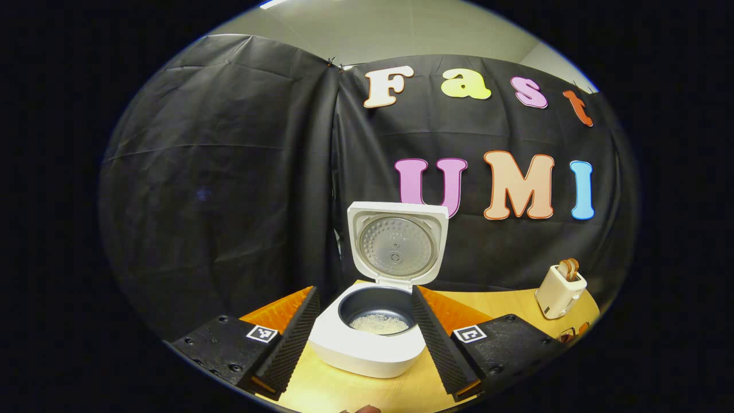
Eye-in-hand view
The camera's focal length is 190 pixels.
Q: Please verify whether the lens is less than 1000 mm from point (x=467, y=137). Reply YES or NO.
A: YES
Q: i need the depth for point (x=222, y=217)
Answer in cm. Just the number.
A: 42.5
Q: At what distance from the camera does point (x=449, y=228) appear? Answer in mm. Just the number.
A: 678
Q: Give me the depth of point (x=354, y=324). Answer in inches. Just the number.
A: 15.5
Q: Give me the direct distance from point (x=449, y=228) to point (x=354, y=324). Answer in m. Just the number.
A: 0.534
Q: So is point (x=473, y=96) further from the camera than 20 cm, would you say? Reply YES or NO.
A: YES
